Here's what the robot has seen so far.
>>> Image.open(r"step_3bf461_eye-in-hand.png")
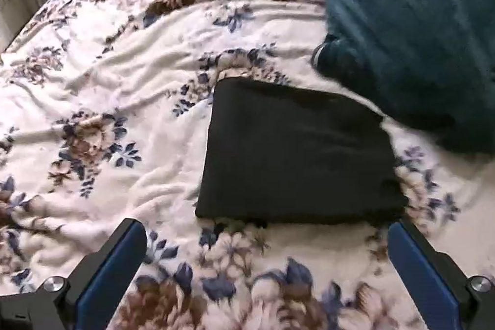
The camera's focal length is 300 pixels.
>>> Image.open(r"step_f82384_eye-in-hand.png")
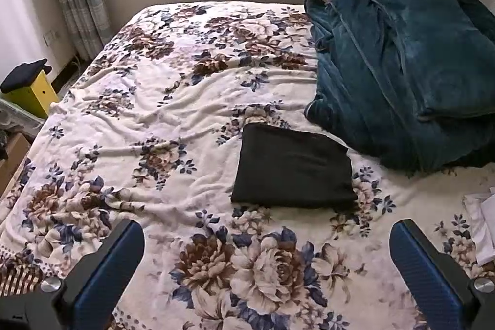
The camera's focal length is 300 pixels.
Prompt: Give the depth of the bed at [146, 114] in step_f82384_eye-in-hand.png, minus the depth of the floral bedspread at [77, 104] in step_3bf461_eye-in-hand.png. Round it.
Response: 40 cm

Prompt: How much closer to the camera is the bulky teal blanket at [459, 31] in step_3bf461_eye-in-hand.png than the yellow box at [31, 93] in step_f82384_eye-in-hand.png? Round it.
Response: 88 cm

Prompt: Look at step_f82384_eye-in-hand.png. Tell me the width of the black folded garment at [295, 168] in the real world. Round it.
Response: around 29 cm

